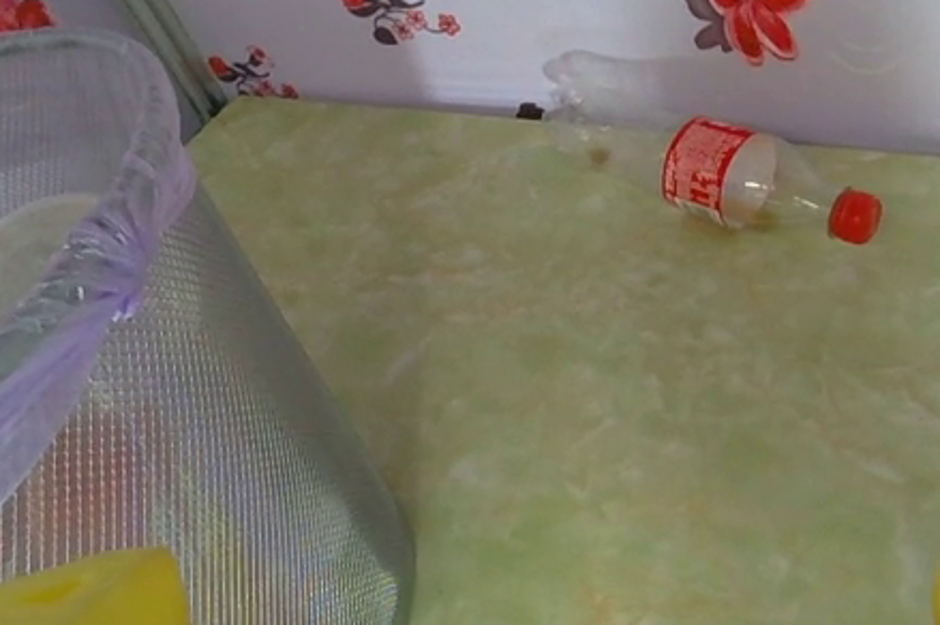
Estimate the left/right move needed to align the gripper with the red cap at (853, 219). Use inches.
right: 6.9 inches
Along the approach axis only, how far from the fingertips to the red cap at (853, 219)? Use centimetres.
~37.0 centimetres
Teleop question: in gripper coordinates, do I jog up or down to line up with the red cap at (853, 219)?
down
